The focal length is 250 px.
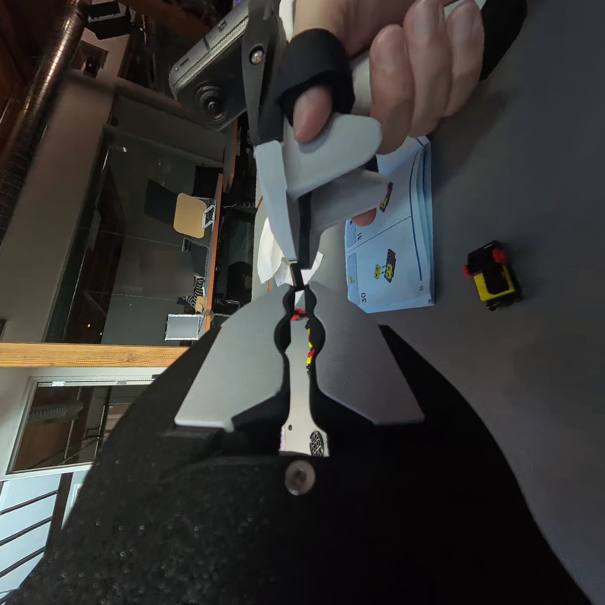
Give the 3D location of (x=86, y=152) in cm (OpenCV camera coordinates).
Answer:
(-322.7, -223.9, 379.2)

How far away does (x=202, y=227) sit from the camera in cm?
213.0

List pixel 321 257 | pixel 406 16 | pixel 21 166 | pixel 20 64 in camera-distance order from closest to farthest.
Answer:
pixel 406 16
pixel 321 257
pixel 21 166
pixel 20 64

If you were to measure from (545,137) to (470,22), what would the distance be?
7.4 centimetres

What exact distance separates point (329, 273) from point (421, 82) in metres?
0.227

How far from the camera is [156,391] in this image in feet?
0.230

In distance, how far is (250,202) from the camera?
2.208m

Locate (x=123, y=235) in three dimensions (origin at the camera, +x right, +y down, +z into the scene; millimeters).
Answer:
(-2752, -1026, 3906)

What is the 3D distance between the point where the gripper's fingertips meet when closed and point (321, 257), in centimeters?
22.7

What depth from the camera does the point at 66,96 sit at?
386.6 centimetres

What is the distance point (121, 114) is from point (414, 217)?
614.9 centimetres

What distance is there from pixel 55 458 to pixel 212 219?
165.25 inches

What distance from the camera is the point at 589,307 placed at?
0.116 m

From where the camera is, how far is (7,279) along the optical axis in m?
3.022

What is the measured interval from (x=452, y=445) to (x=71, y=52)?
5519 millimetres

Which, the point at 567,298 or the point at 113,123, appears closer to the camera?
the point at 567,298

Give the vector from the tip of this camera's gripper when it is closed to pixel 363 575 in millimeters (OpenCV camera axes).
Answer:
(10, 51, -105)

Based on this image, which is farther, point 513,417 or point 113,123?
point 113,123

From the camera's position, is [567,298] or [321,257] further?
[321,257]

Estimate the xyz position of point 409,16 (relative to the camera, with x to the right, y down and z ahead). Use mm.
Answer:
(48, -128, 113)

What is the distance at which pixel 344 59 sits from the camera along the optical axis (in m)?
0.107

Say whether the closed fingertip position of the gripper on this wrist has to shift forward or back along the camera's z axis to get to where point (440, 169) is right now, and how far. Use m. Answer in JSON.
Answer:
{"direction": "forward", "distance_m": 0.053}

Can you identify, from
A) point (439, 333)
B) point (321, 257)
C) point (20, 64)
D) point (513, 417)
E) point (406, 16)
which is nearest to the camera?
point (406, 16)

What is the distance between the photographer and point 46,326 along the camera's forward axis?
121.86 inches

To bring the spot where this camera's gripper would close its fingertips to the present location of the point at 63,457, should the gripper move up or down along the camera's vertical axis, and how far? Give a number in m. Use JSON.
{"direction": "down", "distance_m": 2.296}

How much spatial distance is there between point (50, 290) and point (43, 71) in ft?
8.524

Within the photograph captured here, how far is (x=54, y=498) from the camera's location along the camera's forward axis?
109.30 inches
